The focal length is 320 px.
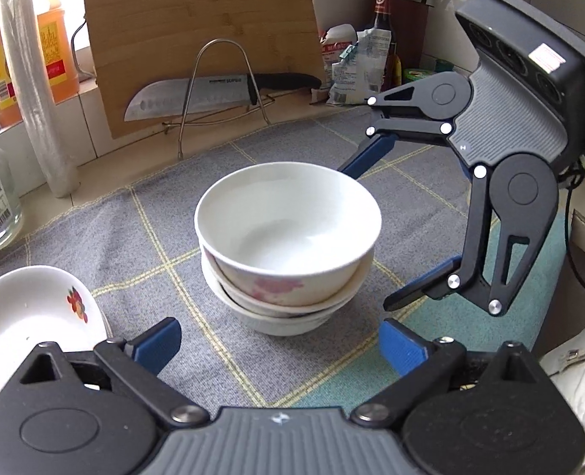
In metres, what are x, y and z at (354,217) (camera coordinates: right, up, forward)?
(0.041, 0.013, 0.205)

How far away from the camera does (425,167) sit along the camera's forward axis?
40.1 centimetres

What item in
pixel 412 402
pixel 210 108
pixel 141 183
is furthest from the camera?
pixel 210 108

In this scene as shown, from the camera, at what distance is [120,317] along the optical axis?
0.217m

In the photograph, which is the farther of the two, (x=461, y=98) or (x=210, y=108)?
(x=210, y=108)

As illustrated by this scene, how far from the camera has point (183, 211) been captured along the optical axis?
314 mm

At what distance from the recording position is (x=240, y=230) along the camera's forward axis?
215 millimetres

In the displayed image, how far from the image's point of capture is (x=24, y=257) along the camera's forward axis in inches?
10.05

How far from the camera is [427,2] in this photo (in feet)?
1.649

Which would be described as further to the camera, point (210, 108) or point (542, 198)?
point (210, 108)

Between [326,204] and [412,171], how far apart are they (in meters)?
0.227

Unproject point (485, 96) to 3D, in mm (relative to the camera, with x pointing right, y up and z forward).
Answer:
(119, 87, 152)

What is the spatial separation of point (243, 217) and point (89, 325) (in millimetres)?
136

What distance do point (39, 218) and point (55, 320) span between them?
0.638 ft

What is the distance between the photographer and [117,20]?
270mm

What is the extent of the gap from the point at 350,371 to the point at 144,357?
5.96 inches

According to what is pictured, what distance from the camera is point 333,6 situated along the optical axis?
502 mm

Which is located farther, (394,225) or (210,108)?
(210,108)

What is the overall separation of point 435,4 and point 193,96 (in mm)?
564

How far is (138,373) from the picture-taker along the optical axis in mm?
73

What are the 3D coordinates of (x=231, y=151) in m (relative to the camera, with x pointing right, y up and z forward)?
(-0.080, 0.115, 0.403)

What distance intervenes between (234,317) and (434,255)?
0.196 m

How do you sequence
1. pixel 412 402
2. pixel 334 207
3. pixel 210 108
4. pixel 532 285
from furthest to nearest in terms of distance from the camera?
pixel 210 108 → pixel 532 285 → pixel 334 207 → pixel 412 402
